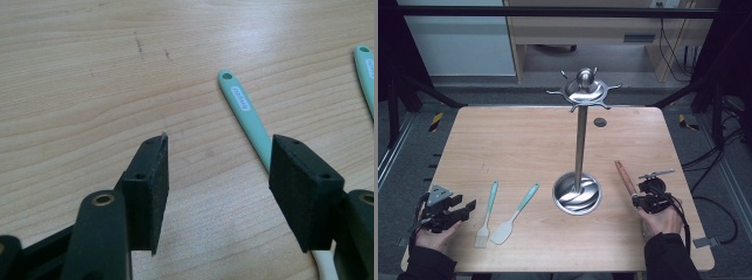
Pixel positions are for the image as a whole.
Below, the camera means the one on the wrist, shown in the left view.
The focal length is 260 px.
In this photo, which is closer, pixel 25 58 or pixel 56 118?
pixel 56 118

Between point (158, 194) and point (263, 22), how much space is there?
0.749 ft

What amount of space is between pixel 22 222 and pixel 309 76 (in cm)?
22.6

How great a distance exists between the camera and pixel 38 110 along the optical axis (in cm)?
18.6

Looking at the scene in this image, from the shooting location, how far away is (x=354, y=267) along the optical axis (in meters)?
0.062

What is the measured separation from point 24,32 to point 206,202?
224 mm

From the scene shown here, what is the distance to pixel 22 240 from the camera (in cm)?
13.9

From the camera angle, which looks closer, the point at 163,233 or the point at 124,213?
the point at 124,213

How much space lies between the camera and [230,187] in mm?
156

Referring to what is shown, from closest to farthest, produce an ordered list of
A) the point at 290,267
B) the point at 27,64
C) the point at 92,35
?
the point at 290,267
the point at 27,64
the point at 92,35

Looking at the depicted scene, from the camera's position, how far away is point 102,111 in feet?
0.612

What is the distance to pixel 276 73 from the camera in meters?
0.210

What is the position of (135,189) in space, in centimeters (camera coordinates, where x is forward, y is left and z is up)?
(7.2, 1.4, -1.4)

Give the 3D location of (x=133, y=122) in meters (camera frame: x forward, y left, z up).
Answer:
(0.182, 0.038, 0.012)

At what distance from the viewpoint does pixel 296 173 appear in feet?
0.268

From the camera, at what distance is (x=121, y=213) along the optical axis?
0.063 metres

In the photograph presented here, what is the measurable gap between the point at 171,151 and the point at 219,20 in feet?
0.504
